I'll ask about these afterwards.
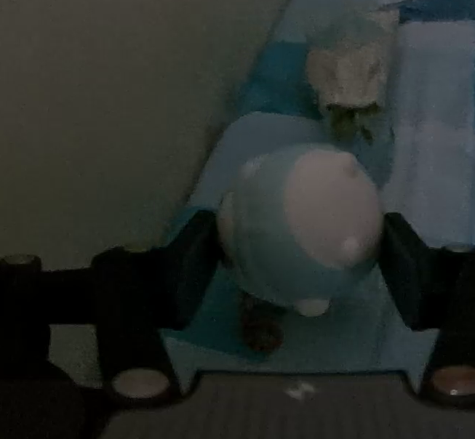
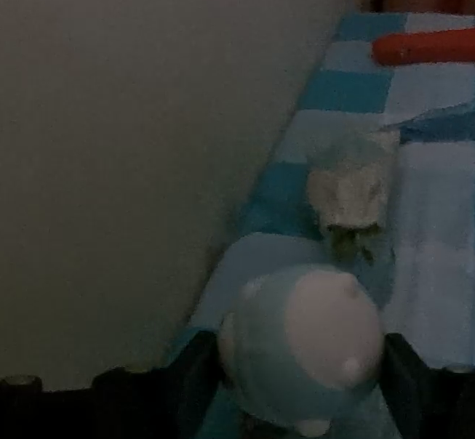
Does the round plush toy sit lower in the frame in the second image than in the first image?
yes
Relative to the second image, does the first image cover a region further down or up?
down
